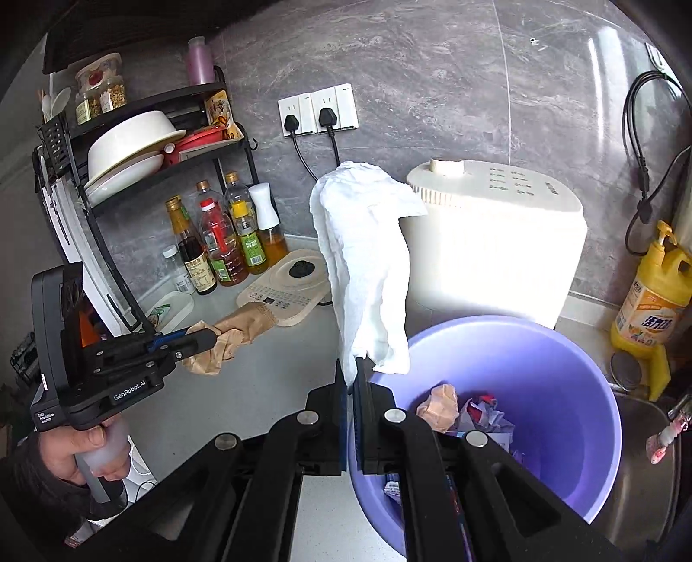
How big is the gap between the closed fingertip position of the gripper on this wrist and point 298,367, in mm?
287

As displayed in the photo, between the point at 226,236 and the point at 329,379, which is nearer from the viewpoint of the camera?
the point at 329,379

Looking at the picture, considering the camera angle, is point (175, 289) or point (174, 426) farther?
point (175, 289)

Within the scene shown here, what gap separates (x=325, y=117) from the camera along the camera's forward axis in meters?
0.400

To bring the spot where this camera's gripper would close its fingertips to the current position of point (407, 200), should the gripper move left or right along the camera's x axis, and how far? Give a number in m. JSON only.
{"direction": "right", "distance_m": 0.030}

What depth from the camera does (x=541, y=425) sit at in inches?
7.03

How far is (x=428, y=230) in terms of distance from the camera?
0.221 m

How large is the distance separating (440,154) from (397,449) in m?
0.429

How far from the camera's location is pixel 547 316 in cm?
20.6

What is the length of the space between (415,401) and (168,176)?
1.779 ft

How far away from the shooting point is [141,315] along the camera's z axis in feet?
1.228

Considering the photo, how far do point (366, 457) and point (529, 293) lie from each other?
0.211 meters

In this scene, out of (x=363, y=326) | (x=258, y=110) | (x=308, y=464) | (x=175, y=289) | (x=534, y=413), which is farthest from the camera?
(x=175, y=289)

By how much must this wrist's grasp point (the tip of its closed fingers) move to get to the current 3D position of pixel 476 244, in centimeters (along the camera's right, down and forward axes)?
(10.7, -7.9, 6.9)

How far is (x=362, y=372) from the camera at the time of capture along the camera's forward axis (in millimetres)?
106

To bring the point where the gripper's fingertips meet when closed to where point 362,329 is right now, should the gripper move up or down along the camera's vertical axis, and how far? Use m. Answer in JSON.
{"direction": "up", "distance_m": 0.023}

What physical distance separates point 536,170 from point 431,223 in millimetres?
264

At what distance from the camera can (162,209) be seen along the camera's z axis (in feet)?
1.755

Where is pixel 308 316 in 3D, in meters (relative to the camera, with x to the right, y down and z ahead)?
(-0.070, 0.037, 0.488)

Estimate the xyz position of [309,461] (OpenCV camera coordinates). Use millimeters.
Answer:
(-11, 48, 66)

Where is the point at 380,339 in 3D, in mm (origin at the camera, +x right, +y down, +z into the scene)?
(15, 19, 116)

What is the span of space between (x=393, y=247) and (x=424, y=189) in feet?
0.409

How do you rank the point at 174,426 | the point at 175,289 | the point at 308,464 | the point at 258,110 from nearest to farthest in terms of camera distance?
the point at 308,464 < the point at 174,426 < the point at 258,110 < the point at 175,289

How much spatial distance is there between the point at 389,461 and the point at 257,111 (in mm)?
657

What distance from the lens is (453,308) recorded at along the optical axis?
24.3 cm

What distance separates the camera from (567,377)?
0.152 metres

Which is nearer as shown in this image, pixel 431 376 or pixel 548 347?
pixel 548 347
